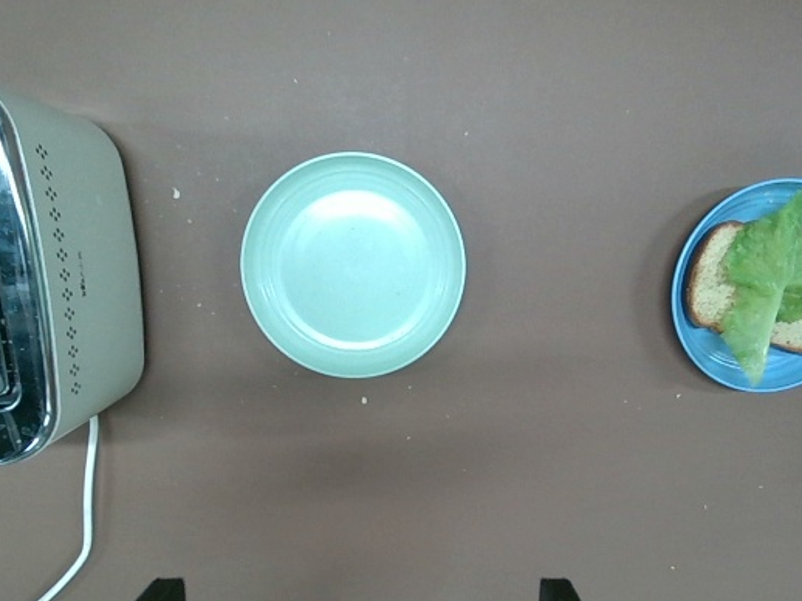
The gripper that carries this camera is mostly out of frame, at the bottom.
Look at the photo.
Q: Is the toaster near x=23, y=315 right of the gripper or left of it?
A: Left
Q: Is the gripper going to be short of the toaster even after moving 30 centimeters in the direction it points?
A: No
